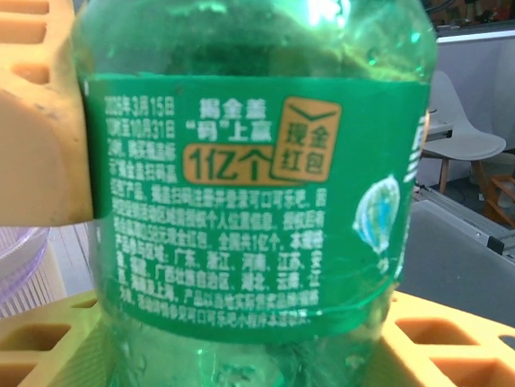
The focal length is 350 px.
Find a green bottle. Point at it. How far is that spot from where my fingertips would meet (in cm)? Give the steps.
Where the fingertips would meet: at (229, 297), depth ≈ 9.4 cm
Green bottle: at (257, 85), depth ≈ 4.4 cm
Forward = object depth - fingertip depth = 4.4 - 9.4 = -5.0 cm
Right of the fingertips ≈ 0.3 cm
Down from the fingertips ≈ -4.5 cm
Straight-line distance = sqrt(forward^2 + right^2 + down^2) = sqrt((-5.0)^2 + 0.3^2 + (-4.5)^2) = 6.7 cm
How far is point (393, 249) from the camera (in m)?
0.056
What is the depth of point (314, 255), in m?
0.049
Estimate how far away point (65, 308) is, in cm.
7.6
